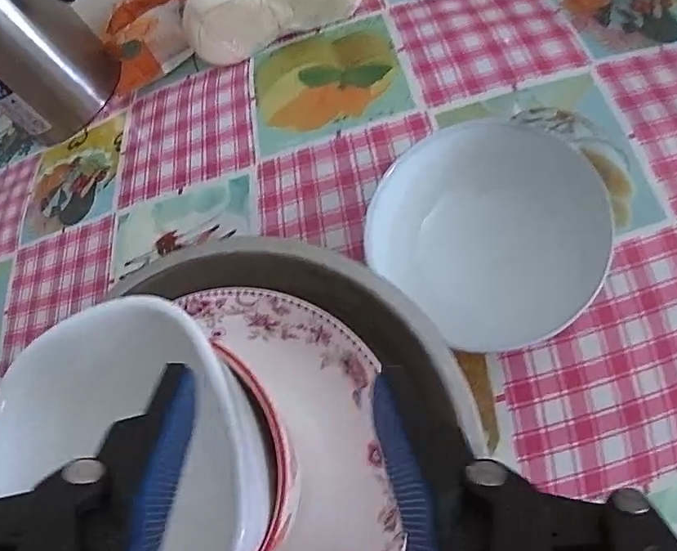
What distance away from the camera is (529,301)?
0.222m

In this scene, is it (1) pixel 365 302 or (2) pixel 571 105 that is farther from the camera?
(2) pixel 571 105

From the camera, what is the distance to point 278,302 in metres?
0.228

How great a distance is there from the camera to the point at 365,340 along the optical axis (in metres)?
0.211

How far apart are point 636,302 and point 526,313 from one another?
0.072 metres

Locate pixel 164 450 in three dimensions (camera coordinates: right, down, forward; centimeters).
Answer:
(-3.1, 3.3, 8.5)

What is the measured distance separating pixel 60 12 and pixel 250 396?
1.374 ft

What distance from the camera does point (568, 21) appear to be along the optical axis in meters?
0.307

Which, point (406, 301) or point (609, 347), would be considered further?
point (609, 347)

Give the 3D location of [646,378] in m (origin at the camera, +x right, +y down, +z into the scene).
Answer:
(0.155, 0.053, 0.213)

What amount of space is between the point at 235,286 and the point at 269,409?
0.088 metres

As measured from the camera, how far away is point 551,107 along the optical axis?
0.941 feet

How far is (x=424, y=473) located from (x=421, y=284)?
16.4 centimetres

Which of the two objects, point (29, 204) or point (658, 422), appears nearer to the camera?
point (658, 422)

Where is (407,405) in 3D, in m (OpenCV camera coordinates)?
(0.014, 0.027, 0.100)

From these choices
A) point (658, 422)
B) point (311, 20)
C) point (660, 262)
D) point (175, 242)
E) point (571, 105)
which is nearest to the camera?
point (658, 422)

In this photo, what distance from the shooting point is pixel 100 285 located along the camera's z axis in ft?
1.127

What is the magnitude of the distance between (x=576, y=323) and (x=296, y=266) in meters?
0.145

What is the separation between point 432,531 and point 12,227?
475mm

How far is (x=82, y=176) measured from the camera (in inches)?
15.87

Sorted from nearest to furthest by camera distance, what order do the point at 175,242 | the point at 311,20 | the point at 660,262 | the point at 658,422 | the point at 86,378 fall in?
the point at 86,378 → the point at 658,422 → the point at 660,262 → the point at 175,242 → the point at 311,20

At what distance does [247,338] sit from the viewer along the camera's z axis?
244mm

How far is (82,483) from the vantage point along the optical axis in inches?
2.72
